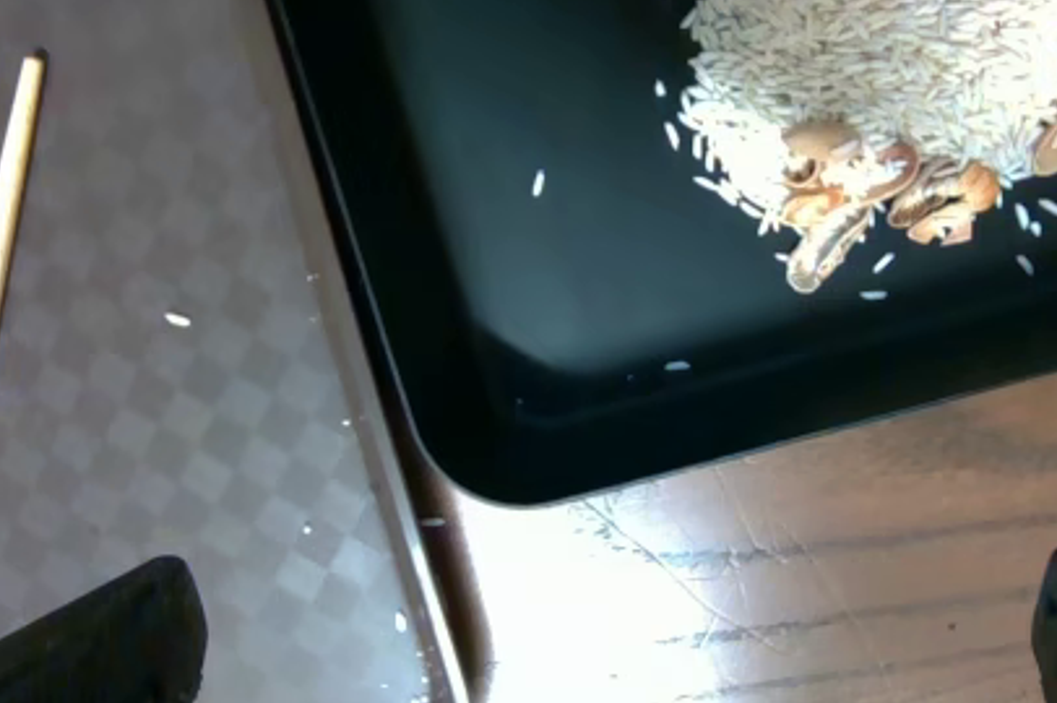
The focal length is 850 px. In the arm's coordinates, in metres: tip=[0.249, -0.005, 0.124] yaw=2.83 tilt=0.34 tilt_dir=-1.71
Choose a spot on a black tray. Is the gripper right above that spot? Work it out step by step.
Black tray: at (485, 40)
Spot straight below the gripper: (634, 405)
Error right in the image ≈ -0.040 m
Error up in the image ≈ 0.095 m
Image right, in the arm's axes = (cos(yaw), sin(yaw)) = (cos(2.83), sin(2.83)) = (-0.952, 0.307)
Image up, in the arm's axes = (-sin(yaw), cos(yaw)) = (-0.307, -0.952)
Move = error right · image right + error up · image up = -0.040 · (-0.952, 0.307) + 0.095 · (-0.307, -0.952) = (0.009, -0.103) m
New position = tip + move = (0.249, -0.005) + (0.009, -0.103) = (0.258, -0.108) m
Distance to move = √(0.009² + (-0.103)²) = 0.103 m
Lined up (within 0.02 m)? 0.103 ≥ 0.02, so no
